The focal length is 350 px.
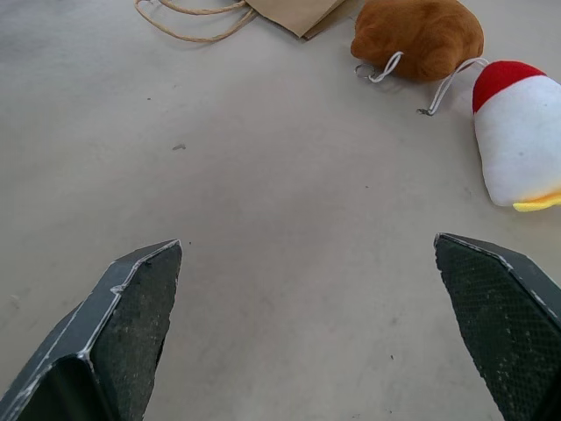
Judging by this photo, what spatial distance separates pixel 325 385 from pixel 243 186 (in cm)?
12.1

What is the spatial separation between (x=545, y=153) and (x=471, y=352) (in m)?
0.174

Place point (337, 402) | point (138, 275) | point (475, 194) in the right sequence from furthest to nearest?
point (475, 194) → point (337, 402) → point (138, 275)

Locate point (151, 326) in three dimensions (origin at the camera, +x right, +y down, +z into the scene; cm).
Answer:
(-2.8, 2.6, 7.8)

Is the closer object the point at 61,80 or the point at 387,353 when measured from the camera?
the point at 387,353

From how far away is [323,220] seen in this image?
210 millimetres

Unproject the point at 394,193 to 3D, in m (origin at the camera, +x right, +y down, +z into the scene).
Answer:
(0.076, -0.012, 0.224)

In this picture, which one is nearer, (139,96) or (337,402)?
(337,402)

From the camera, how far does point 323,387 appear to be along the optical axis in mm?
165

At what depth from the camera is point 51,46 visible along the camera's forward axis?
0.275 metres

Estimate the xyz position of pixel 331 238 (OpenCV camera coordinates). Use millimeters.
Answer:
(32, 15, 205)

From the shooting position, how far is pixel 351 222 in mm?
211

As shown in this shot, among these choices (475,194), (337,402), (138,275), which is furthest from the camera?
(475,194)

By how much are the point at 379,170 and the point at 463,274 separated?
15.4 cm

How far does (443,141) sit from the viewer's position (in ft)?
0.819

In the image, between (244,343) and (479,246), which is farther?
(244,343)

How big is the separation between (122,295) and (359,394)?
5.46 inches

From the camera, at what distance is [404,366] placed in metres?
0.170

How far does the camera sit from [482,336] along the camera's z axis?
7.9 centimetres

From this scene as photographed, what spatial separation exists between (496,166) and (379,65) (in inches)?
4.41

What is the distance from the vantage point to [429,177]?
0.232 meters

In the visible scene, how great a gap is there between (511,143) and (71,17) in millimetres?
355

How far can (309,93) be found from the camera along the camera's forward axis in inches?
10.50
